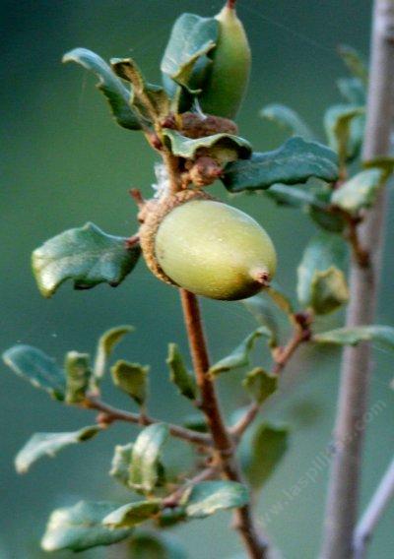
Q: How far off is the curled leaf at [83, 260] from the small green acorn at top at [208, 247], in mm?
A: 28 millimetres
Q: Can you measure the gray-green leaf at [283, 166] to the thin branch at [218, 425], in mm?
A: My estimate is 49 millimetres.
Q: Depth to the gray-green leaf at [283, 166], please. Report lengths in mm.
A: The depth is 263 millimetres.
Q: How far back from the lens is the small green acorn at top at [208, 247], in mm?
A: Its depth is about 241 millimetres.
